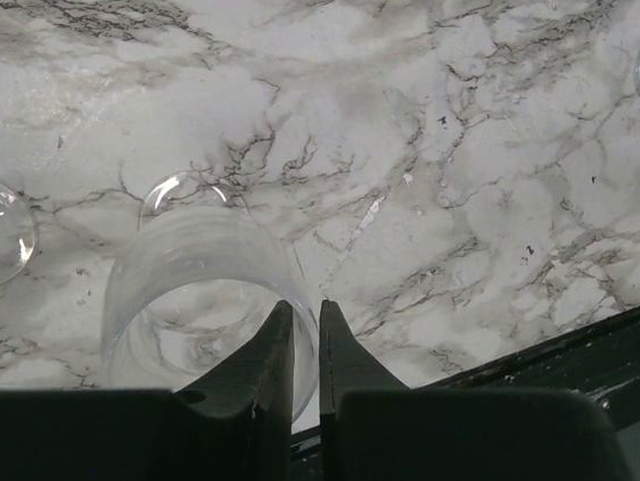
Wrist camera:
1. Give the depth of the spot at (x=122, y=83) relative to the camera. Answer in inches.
10.0 inches
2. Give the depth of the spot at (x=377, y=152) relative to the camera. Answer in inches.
12.1 inches
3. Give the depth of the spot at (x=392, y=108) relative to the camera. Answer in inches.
11.9 inches
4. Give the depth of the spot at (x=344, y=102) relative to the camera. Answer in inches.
11.5 inches
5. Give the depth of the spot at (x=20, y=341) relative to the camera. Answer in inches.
10.7 inches
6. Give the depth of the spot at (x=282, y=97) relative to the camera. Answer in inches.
11.0 inches
